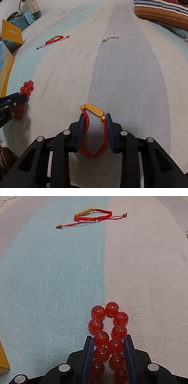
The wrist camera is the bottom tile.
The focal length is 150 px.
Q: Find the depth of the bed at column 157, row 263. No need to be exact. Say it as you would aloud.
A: One hundred seventy-nine millimetres.
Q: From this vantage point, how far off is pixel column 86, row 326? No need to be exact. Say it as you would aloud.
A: One hundred thirty-five millimetres.
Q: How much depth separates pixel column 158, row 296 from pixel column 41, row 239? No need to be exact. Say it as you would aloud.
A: Fifty-nine millimetres.
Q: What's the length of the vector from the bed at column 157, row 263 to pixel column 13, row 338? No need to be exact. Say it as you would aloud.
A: One hundred ninety-two millimetres.
